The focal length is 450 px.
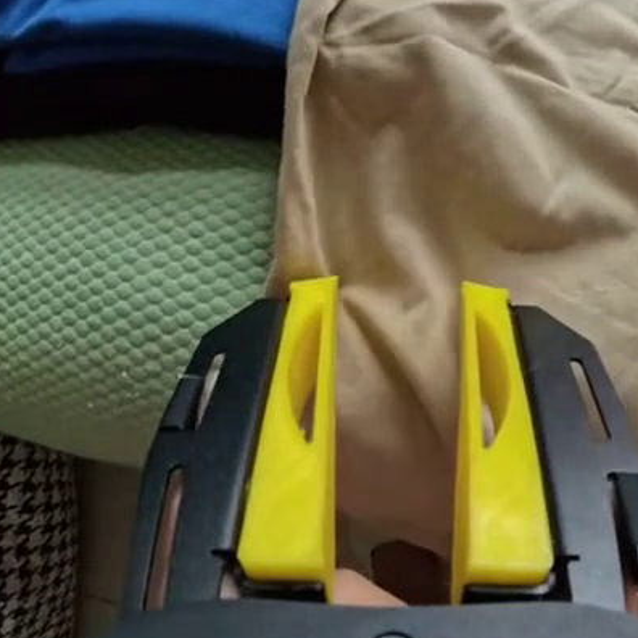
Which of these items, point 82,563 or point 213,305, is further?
point 82,563

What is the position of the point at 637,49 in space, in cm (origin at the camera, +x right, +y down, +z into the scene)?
(17.7, -15.9, 18.9)

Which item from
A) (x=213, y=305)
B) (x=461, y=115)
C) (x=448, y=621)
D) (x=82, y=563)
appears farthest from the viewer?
(x=82, y=563)

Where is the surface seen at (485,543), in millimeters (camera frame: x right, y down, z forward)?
(25, 36, 63)

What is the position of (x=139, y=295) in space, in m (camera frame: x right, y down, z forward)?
(-0.074, -0.009, 0.180)

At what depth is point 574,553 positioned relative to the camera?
0.058m

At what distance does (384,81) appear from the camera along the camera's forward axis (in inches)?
6.14

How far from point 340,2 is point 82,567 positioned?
74.4 cm

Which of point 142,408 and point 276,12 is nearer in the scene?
point 276,12

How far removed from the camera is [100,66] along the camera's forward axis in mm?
174

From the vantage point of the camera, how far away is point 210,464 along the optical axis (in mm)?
79

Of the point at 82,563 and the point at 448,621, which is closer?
the point at 448,621

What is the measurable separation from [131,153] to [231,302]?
0.088m

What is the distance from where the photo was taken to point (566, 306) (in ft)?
0.504

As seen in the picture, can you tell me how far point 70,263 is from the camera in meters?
0.185

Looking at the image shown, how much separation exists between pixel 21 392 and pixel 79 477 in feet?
1.610

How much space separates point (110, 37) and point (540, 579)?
0.230 metres

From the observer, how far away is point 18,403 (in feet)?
0.659

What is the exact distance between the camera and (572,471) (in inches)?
2.72

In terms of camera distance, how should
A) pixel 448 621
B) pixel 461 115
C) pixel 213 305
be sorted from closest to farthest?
pixel 448 621, pixel 461 115, pixel 213 305

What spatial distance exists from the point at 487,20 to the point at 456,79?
60 mm

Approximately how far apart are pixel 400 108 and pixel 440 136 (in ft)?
0.063

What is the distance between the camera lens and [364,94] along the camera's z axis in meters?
0.159
